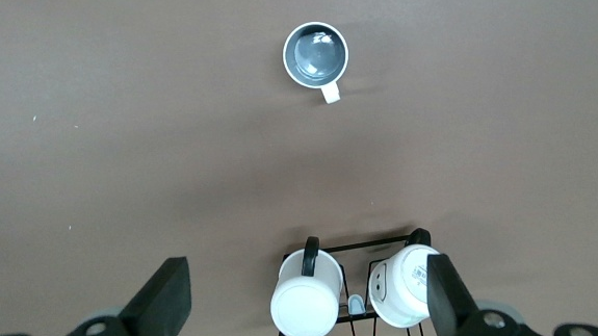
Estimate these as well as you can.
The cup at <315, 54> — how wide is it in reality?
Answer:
About 0.090 m.
